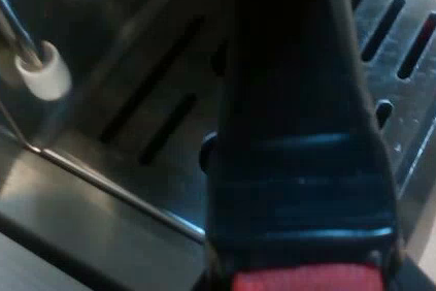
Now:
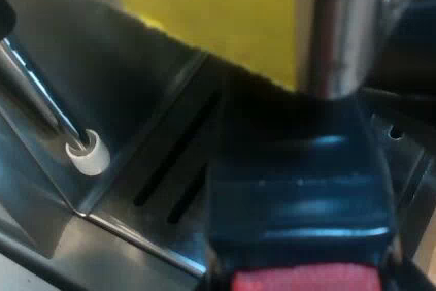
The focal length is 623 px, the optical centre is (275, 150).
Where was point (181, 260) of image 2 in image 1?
[156, 208]
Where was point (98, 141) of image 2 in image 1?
[56, 57]
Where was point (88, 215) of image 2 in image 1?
[42, 150]
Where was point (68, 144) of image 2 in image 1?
[19, 58]
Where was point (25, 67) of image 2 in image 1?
out of view
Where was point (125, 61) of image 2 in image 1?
out of view
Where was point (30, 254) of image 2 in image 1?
out of view
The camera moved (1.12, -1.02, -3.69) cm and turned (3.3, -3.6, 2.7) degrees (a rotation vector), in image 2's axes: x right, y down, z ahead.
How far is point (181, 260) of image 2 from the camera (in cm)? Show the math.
Same point in image 1: (156, 208)
Lens distortion: small
Without the rotation = (156, 208) rotated by (-3.3, 3.6, -2.7) degrees = (199, 248)
Parallax in x = 199 - 181 = 18 px
Pixels from centre = 199 - 275 = -76 px
Depth = (focal length * move right - pixels from centre * move ahead) / parallax = (623 * 1.12 - (-76) * (-3.69)) / 18 = (697.76 - 280.44) / 18 = 417.32 / 18 = 23.2 cm
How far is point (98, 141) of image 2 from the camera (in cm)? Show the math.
Same point in image 1: (56, 57)
Lens distortion: small
Without the rotation = (56, 57) rotated by (-3.3, 3.6, -2.7) degrees = (97, 104)
Parallax in y = 104 - 141 = -37 px
Pixels from centre = 104 - 150 = -46 px
Depth = (focal length * move down - pixels from centre * move ahead) / parallax = (623 * (-1.02) - (-46) * (-3.69)) / (-37) = (-635.46 - 169.74) / (-37) = -805.2 / (-37) = 21.8 cm
